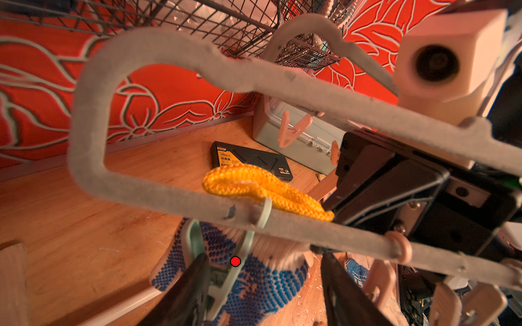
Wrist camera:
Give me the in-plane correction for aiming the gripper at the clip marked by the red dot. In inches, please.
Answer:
0.6 inches to the left, 0.0 inches down
